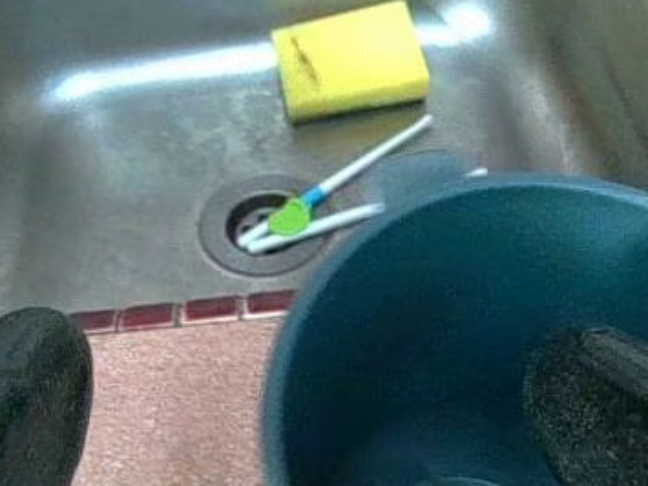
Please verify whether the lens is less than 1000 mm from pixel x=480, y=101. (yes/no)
Yes.
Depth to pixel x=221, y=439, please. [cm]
~19.7 cm.
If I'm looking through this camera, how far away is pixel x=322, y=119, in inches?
~20.0 in.
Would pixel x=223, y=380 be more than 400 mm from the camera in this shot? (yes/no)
No.
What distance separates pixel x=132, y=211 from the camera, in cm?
~47.4 cm.
